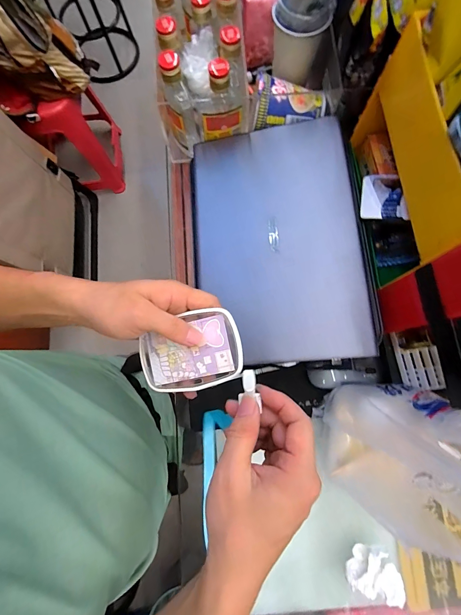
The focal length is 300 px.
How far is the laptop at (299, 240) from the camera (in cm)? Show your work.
Opposite edges: (258, 130), (304, 362)
Actual size ≈ 34.7 cm
Apparent size = √((304 - 258)² + (362 - 130)²) = 237 px
Distance from the camera = focal length × actual size / apparent size = 300 × 34.7 / 237 = 43.9 cm
